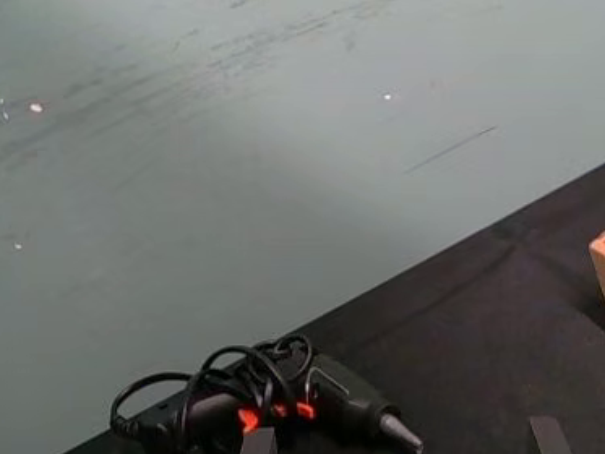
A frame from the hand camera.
Can you measure pixel [161, 28] to pixel [403, 417] in inches?

17.0in

How far apart are pixel [492, 138] and pixel [445, 174] in real space, point to point in inches?

2.7in

What's the camera depth reading for pixel [62, 411] in inches?

27.4in

